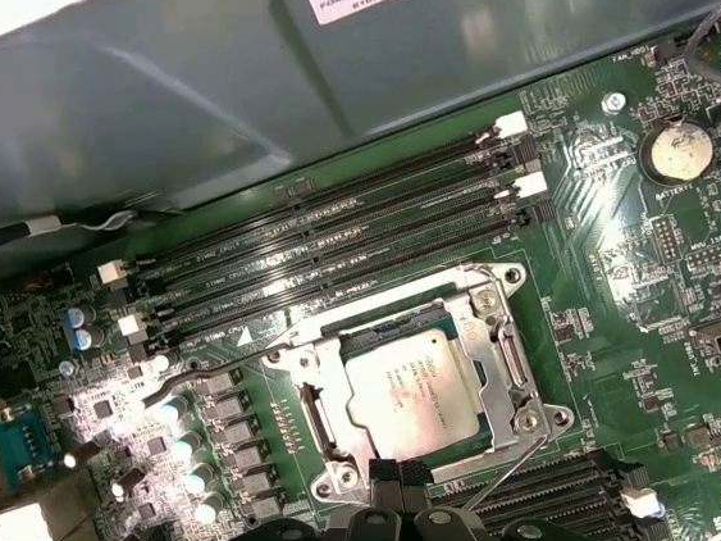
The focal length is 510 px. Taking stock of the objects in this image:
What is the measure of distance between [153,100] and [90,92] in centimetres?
1.2

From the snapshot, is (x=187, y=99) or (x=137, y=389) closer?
(x=187, y=99)

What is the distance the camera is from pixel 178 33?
0.072 metres

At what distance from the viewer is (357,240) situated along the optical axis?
0.612ft

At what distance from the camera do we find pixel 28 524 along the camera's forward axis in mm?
177

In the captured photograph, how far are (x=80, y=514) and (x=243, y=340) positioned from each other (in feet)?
0.303

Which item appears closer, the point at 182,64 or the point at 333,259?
the point at 182,64

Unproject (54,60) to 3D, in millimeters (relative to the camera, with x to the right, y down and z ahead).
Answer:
(-42, -29, 68)

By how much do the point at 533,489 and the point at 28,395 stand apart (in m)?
0.202

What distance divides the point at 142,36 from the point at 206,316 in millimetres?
138

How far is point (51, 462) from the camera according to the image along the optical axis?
0.203 meters

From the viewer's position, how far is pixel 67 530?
18.5 cm

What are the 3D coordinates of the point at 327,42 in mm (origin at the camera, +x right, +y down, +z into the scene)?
(-6, -42, 92)

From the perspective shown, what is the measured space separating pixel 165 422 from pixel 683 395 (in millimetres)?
194

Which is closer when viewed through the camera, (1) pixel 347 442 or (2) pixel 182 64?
(2) pixel 182 64

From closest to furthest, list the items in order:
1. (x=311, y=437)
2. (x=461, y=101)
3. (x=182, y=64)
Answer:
1. (x=182, y=64)
2. (x=461, y=101)
3. (x=311, y=437)

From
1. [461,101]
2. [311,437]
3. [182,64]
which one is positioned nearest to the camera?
[182,64]

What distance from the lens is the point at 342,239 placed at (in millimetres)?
187

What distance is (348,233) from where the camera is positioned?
187 mm

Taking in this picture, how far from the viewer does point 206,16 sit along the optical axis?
6.9 centimetres

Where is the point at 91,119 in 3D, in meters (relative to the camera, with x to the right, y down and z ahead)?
(-0.049, -0.028, 0.092)

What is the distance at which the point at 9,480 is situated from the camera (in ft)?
0.637

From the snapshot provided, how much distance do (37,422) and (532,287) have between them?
7.95 inches
